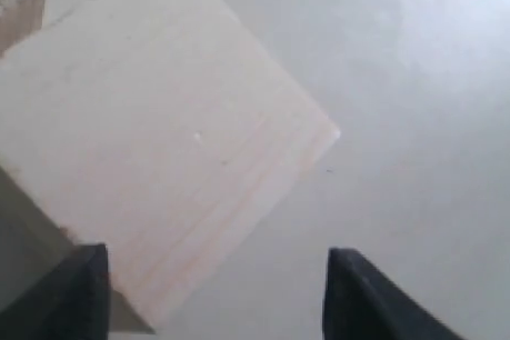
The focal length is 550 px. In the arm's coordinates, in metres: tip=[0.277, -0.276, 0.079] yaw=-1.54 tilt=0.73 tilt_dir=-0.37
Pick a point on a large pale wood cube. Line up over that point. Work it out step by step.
Large pale wood cube: at (142, 129)
Spot straight below the gripper: (199, 289)
Gap right in the image ≈ -0.017 m
Gap up in the image ≈ 0.041 m
Image right, in the arm's axes = (cos(yaw), sin(yaw)) = (cos(-1.54), sin(-1.54)) = (0.031, -1.000)
Image up, in the arm's axes = (-sin(yaw), cos(yaw)) = (1.000, 0.031)
Move = gap right × image right + gap up × image up = -0.017 × (0.031, -1.000) + 0.041 × (1.000, 0.031) = (0.040, 0.018) m
New position = tip + move = (0.277, -0.276) + (0.040, 0.018) = (0.317, -0.258) m
Distance to move = √(0.040² + 0.018²) = 0.044 m
Lined up before moving (within 0.02 m)? 0.044 ≥ 0.02, so no
